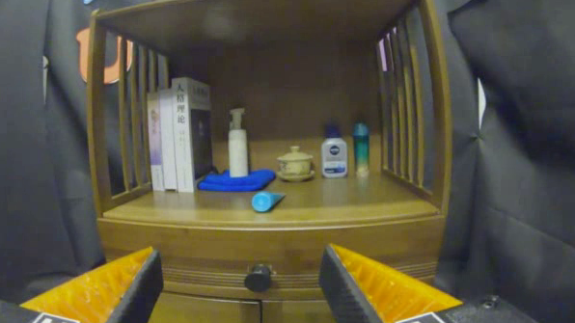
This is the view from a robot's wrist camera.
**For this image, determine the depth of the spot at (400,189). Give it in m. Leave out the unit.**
0.559

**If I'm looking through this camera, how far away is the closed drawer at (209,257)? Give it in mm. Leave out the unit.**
432

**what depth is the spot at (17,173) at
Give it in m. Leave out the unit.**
0.849

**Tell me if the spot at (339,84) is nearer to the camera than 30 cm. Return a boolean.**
false

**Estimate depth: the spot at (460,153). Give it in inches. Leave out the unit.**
38.8

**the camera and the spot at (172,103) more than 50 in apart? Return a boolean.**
false

